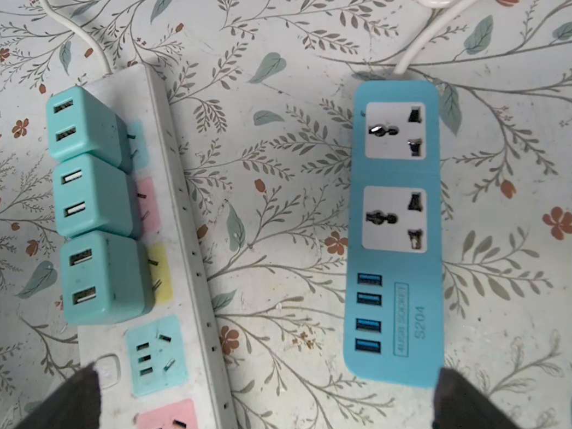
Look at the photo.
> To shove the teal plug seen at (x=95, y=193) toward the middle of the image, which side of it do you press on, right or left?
left
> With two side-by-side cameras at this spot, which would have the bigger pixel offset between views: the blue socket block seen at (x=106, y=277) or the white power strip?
the blue socket block
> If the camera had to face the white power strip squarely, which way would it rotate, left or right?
left
